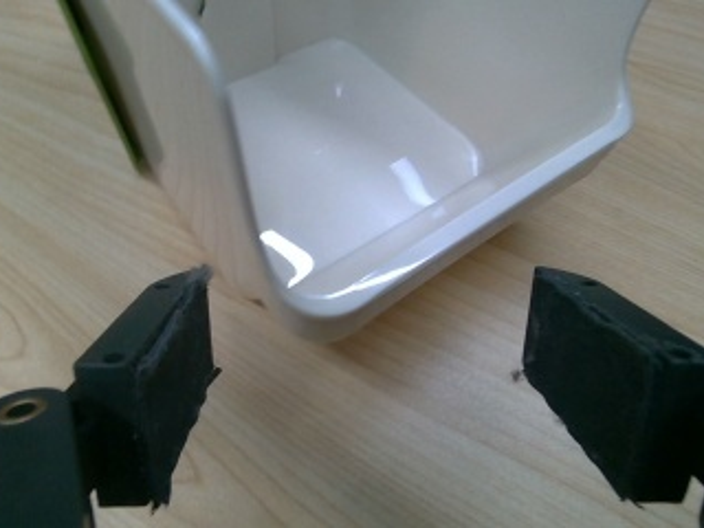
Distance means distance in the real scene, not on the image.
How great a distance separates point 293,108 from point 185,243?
89 mm

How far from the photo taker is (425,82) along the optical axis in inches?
9.11

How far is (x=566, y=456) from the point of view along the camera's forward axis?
0.153 m

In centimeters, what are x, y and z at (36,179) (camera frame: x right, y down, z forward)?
(-13.9, -3.7, 20.2)

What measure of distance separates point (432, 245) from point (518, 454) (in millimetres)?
78

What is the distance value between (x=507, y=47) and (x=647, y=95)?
11.6 cm

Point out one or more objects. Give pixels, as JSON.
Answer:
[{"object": "green box", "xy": [97, 75]}]

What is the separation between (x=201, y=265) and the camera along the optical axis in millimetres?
183

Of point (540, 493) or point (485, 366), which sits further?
point (485, 366)

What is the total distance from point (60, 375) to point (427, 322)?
12.8cm

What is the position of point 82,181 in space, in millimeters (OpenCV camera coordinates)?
(-118, -36, 203)

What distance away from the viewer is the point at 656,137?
24.0 centimetres

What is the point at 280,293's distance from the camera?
11.1cm

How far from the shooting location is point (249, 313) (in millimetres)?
173

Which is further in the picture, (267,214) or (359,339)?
(267,214)

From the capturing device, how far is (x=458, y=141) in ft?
0.739

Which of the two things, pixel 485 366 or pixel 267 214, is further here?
pixel 267 214

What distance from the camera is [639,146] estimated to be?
0.236 metres
